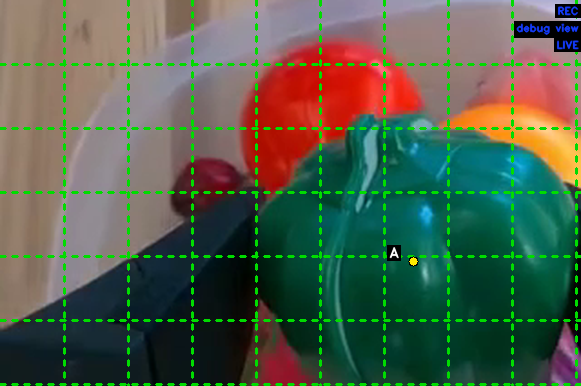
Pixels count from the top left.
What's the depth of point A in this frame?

3.0 in

